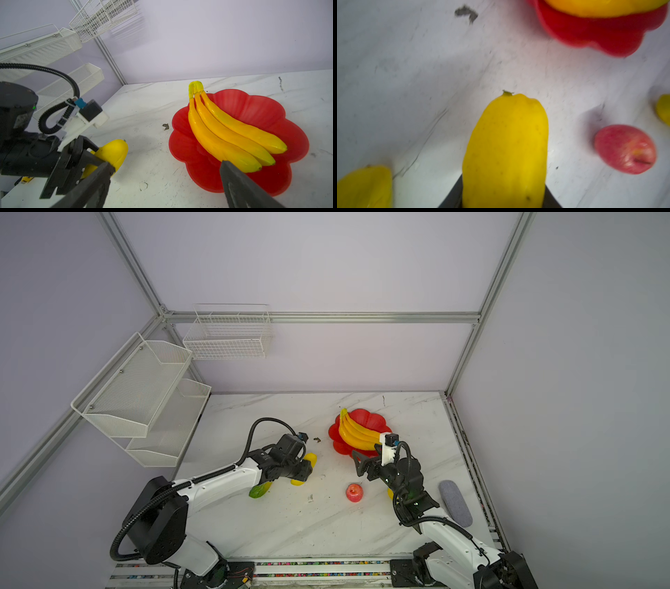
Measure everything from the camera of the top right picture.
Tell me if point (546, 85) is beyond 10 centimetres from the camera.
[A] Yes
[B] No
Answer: A
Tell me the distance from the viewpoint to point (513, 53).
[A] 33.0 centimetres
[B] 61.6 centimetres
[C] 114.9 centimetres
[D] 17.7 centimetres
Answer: D
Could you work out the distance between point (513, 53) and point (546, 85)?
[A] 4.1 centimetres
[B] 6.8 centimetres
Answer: B
